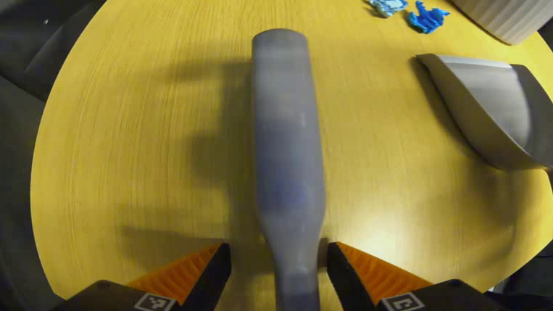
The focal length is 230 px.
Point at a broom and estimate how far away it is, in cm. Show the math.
Position in the image: (286, 168)
Endpoints: (258, 215), (324, 213)
Size in pixels = sqrt((324 - 258)^2 + (215 - 213)^2) = 66 px
Actual size: about 3.1 cm
Depth = focal length * actual size / size in pixels = 230 * 3.1 / 66 = 10.8 cm
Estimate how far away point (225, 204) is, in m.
0.143
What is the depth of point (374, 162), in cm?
15.3
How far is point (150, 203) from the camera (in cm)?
14.3
